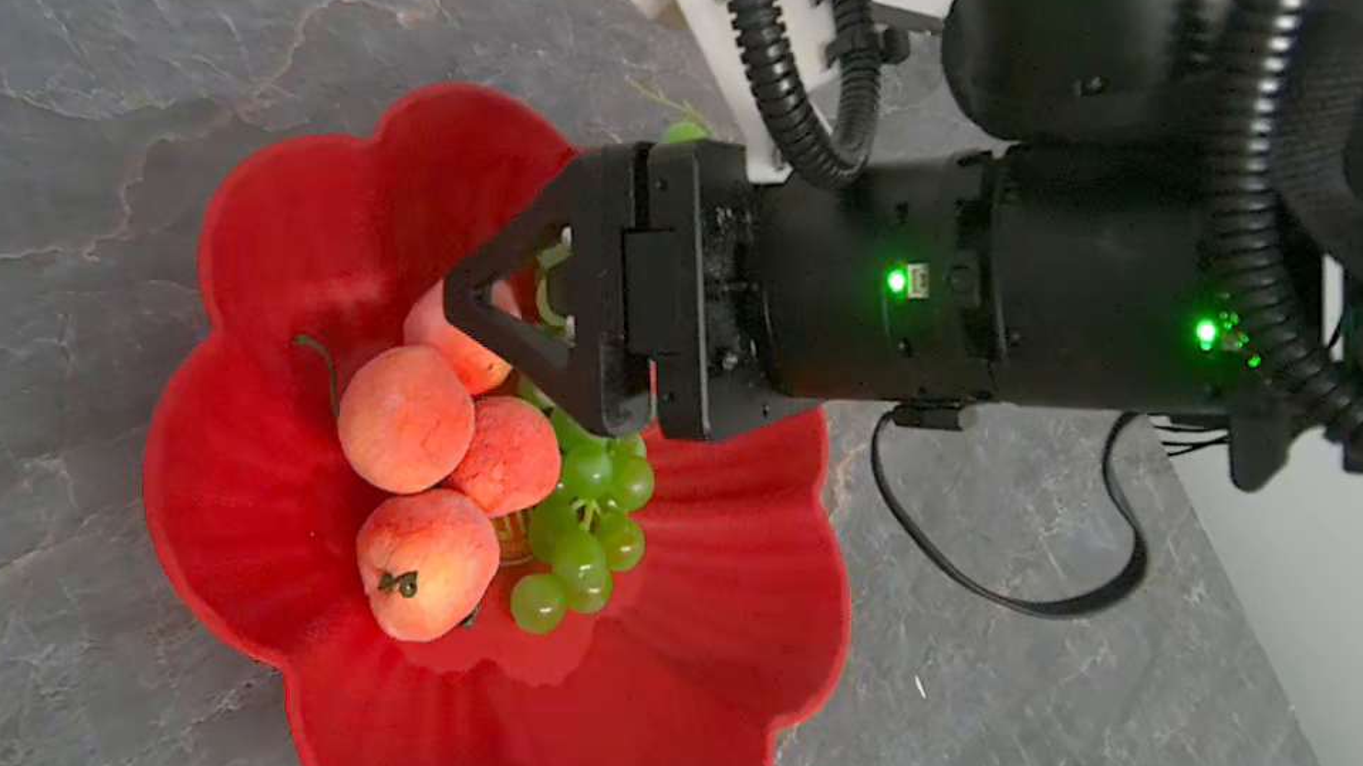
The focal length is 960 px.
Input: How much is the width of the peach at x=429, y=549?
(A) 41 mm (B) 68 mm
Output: A
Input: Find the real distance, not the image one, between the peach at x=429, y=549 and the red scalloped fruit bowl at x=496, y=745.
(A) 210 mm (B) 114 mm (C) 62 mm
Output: C
